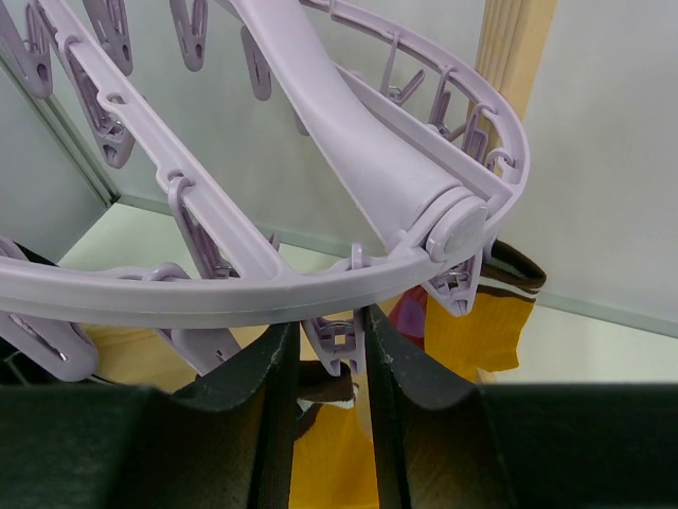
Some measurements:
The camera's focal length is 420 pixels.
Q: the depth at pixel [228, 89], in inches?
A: 20.8
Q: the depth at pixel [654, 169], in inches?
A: 16.1
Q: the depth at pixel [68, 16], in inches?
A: 7.7
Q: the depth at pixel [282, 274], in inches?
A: 4.4
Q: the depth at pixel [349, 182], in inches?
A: 5.7
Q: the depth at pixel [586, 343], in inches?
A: 21.0
